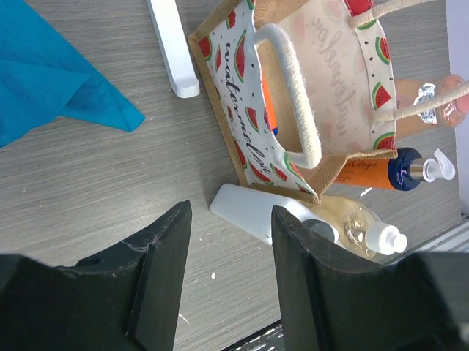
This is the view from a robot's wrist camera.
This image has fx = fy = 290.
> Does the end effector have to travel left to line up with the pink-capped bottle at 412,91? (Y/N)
N
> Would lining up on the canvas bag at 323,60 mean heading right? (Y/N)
Y
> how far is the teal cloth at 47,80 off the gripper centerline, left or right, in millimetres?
Left: 186mm
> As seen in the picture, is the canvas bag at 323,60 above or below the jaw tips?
Above
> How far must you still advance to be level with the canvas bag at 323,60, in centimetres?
About 26.8cm
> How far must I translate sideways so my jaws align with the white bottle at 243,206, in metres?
Right: 0.012m
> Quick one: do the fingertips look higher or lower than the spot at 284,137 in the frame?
Lower
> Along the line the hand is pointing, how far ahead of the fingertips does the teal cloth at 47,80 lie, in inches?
About 6.8in
